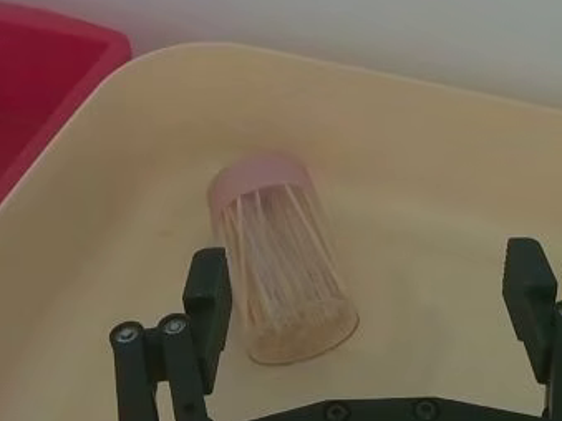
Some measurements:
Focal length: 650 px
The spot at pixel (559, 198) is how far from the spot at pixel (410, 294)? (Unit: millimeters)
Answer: 88mm.
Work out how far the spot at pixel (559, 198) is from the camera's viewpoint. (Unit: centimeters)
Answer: 31.2cm.
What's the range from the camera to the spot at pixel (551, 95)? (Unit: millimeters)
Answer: 314mm.
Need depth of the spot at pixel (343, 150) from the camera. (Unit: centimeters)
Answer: 32.5cm.
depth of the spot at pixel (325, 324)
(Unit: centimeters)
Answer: 26.9cm.
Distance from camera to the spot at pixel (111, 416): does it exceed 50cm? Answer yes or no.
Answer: No.
